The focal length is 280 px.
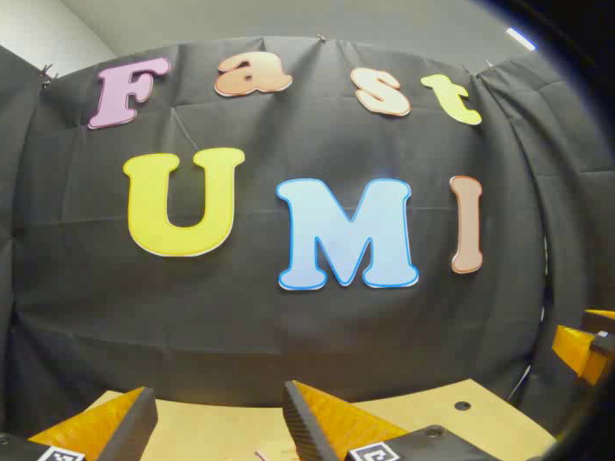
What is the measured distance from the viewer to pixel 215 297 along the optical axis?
679mm

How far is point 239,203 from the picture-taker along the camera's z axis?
752 mm

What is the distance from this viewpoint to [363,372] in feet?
2.265

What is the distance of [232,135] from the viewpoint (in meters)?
0.829

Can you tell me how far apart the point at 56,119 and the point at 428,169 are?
4.886ft

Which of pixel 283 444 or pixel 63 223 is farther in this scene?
pixel 63 223

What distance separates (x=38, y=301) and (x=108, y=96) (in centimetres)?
101.3

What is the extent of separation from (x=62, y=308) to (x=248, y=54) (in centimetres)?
134.1

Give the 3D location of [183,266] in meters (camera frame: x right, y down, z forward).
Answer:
(-0.329, 0.108, 0.686)

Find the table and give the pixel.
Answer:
(471, 421)

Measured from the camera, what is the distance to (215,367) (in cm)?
63.4

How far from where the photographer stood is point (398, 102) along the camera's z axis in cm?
91.4

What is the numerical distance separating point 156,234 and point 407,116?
3.164ft

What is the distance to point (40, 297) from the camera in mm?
575

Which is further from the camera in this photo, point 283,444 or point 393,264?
point 393,264

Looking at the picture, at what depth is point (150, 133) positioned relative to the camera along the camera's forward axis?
801 millimetres

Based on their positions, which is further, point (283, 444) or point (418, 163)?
point (418, 163)

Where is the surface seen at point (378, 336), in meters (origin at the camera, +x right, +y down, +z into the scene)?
(0.217, 0.317, 0.713)
